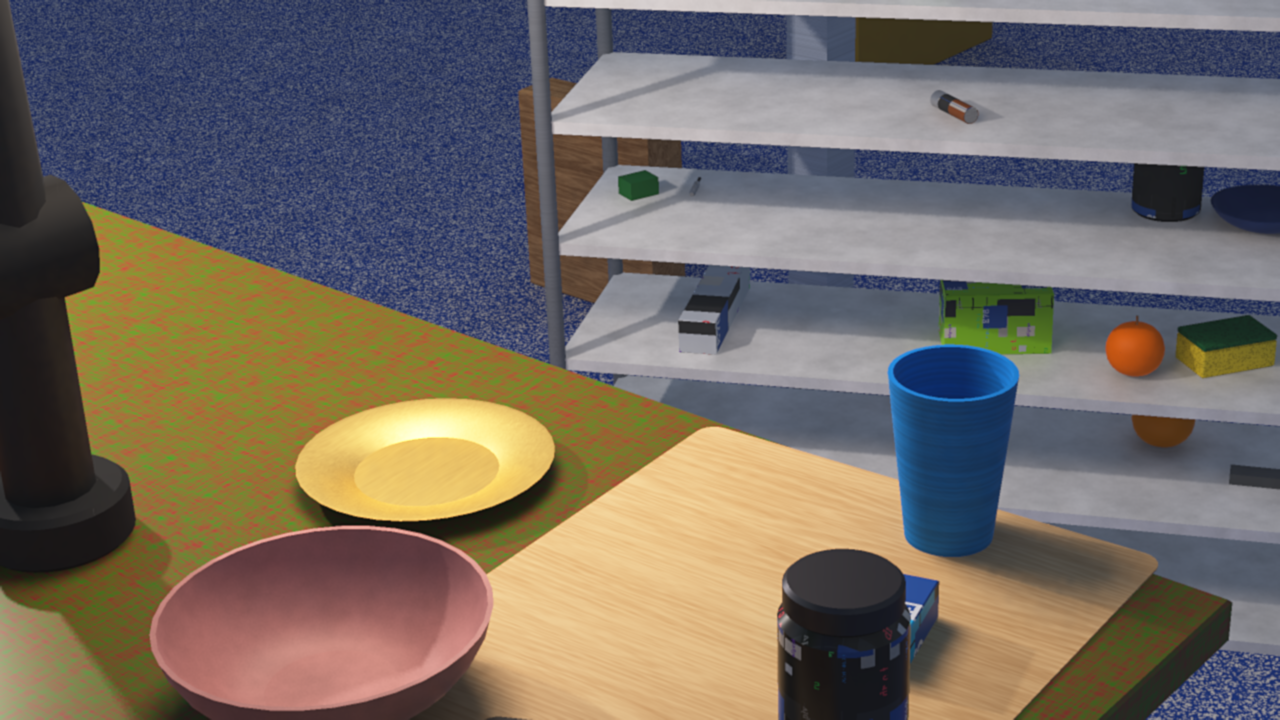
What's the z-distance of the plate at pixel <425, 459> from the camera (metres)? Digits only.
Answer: 1.33
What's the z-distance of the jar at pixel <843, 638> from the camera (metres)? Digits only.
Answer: 0.93
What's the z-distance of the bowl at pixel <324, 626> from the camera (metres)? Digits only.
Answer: 1.15
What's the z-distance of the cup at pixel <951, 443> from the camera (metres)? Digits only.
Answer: 1.17
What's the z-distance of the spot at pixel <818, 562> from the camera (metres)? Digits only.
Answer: 0.96
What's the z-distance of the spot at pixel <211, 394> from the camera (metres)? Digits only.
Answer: 1.44
